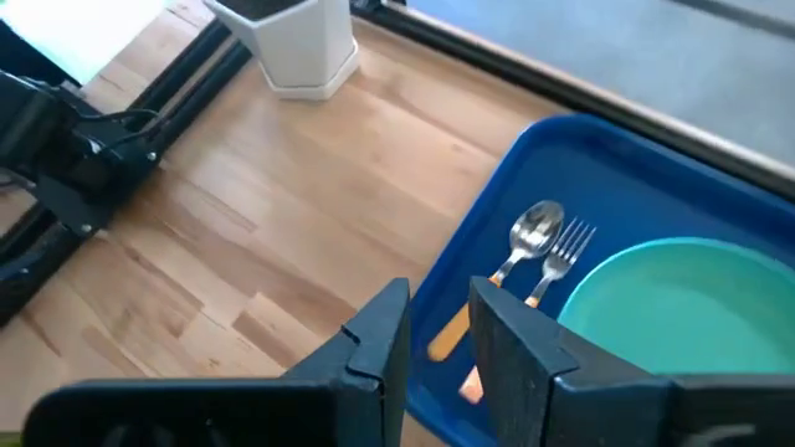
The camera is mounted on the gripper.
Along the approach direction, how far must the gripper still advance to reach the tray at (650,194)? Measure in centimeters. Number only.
30.7
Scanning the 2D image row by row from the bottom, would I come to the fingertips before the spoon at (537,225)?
yes
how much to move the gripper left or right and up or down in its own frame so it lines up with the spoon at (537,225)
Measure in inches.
right by 4.8, down by 3.4
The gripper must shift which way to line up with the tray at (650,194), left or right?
right
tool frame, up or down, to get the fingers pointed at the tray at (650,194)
down
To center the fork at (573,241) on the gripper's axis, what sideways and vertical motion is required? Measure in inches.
right by 6.3, down by 4.1
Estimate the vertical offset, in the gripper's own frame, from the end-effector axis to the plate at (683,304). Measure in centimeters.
down by 14.6
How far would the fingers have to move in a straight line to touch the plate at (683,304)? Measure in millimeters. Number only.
368
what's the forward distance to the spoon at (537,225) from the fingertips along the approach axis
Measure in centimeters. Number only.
28.3
